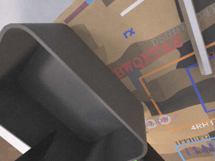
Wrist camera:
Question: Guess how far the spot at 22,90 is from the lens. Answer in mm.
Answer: about 151 millimetres

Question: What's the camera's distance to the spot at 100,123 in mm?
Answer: about 150 millimetres

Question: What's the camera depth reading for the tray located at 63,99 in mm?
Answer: about 146 millimetres

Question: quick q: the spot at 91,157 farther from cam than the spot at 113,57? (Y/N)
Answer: Y

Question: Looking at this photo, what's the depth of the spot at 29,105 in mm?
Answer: about 146 millimetres

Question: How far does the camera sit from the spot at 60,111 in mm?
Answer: about 156 millimetres

